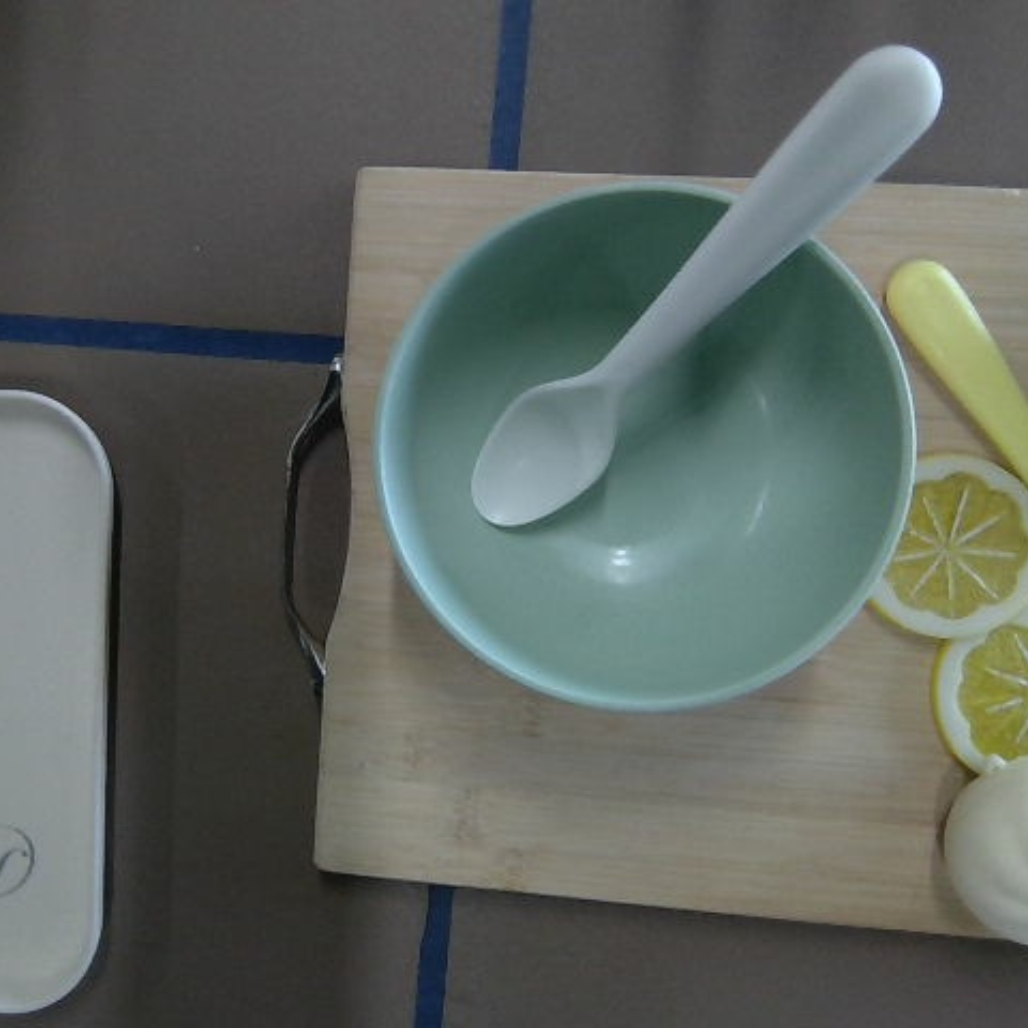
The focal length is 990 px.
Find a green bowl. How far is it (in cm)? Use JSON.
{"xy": [737, 530], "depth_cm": 29.3}
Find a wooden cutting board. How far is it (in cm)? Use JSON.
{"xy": [791, 802], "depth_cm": 32.5}
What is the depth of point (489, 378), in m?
0.297
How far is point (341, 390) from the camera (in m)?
0.336
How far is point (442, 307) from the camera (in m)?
0.266
